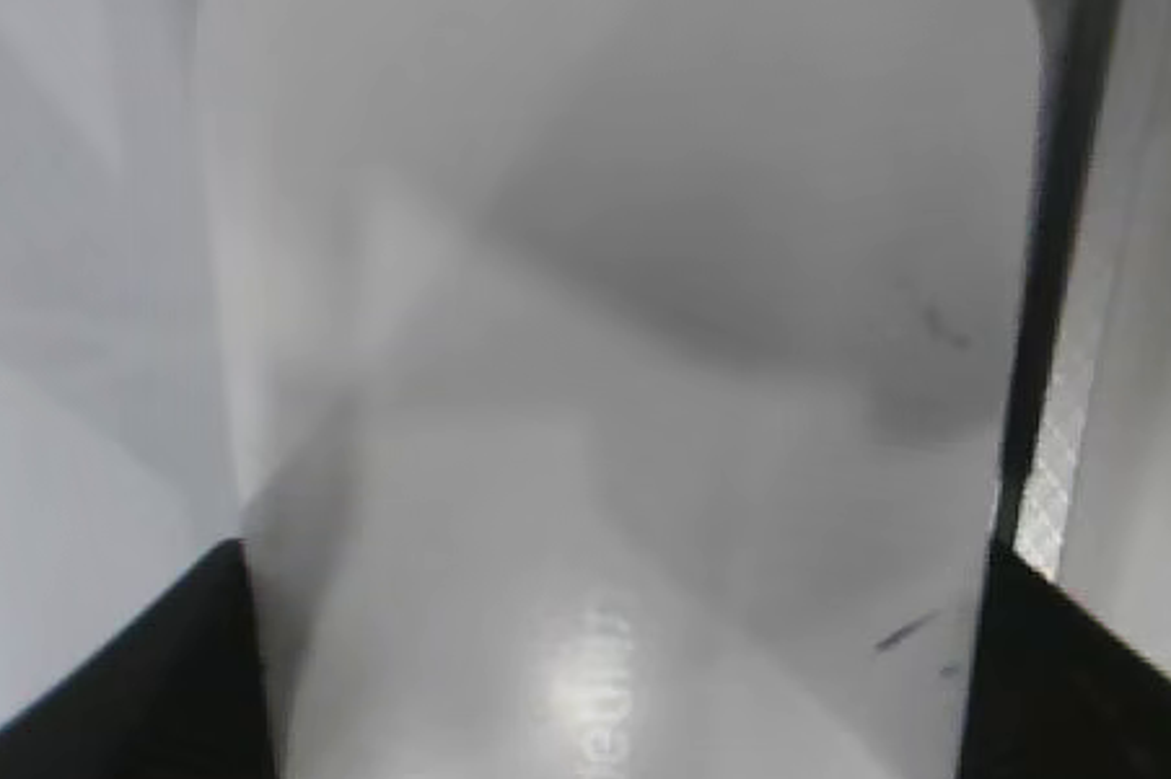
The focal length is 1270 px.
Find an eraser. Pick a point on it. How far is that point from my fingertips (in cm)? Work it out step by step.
Where the fingertips would meet: at (605, 620), depth ≈ 12.1 cm
Eraser: at (612, 298), depth ≈ 10.0 cm
Ahead = object depth - fingertip depth = 10.0 - 12.1 = -2.1 cm
Right of the fingertips ≈ 0.1 cm
Down from the fingertips ≈ -3.0 cm
Distance = √(ahead² + right² + down²) = √((-2.1)² + 0.1² + (-3.0)²) = 3.7 cm
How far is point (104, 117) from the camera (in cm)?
11.8
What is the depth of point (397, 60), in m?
0.095
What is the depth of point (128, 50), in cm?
11.5
